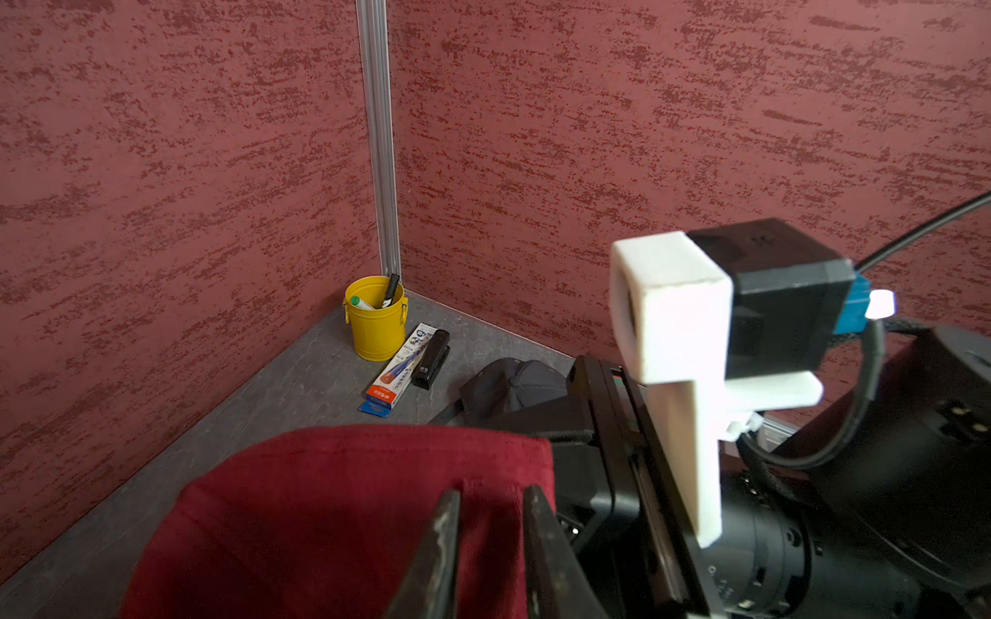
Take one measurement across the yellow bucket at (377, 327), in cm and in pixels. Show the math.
Physical size ≈ 14.4 cm
Edges: (376, 276), (376, 361)
Apparent size = 361 - 276 = 85 px
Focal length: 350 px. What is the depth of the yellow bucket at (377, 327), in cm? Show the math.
Depth = focal length × physical size / apparent size = 350 × 14.4 / 85 = 59.3 cm
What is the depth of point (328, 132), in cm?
57.0
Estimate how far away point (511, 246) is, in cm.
69.2
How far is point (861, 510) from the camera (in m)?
0.117
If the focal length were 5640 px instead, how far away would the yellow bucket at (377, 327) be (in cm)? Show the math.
Depth = focal length × physical size / apparent size = 5640 × 14.4 / 85 = 955.5 cm
